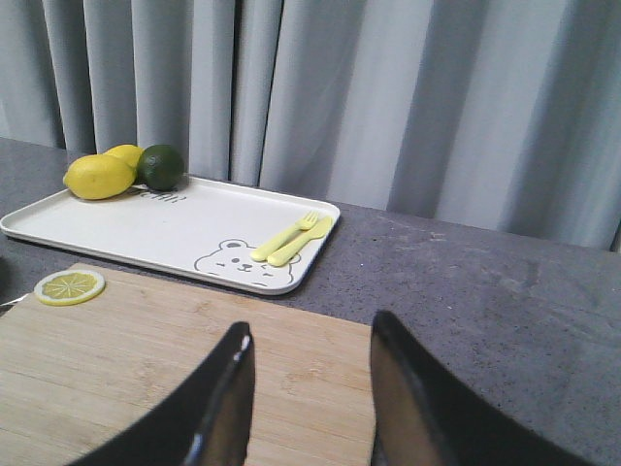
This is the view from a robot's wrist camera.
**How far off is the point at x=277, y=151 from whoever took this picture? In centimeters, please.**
Maybe 78.0 centimeters.

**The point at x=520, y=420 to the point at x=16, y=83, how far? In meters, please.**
Somewhere around 0.929 meters.

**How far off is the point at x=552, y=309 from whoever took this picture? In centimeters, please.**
Maybe 53.7 centimeters.

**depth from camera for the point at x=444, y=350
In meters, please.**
Looks like 0.448 meters.

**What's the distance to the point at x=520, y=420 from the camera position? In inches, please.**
Looks like 14.8 inches.

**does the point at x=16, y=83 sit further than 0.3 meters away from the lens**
Yes.

